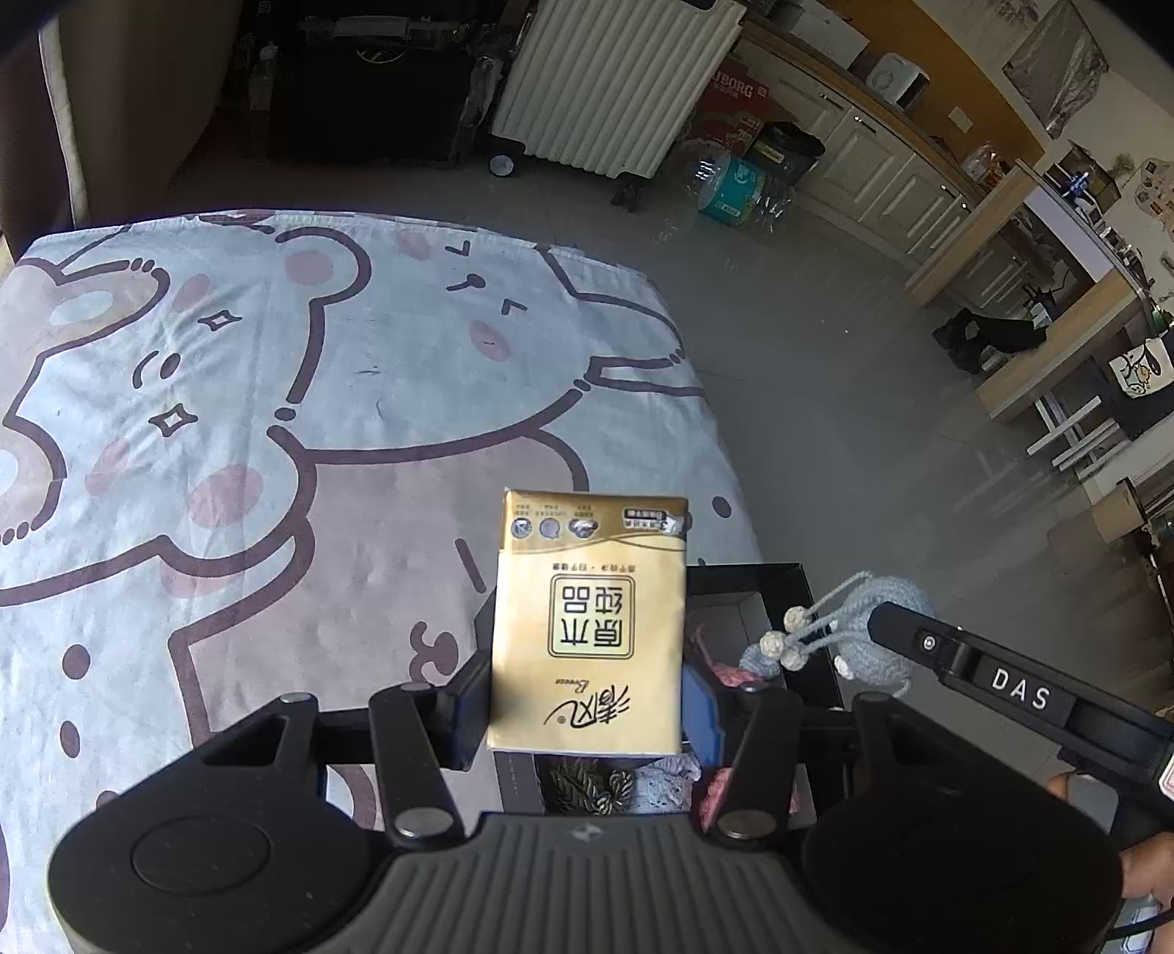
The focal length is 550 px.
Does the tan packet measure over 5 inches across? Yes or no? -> No
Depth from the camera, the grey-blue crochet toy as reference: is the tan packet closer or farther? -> closer
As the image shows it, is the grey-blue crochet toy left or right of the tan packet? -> right
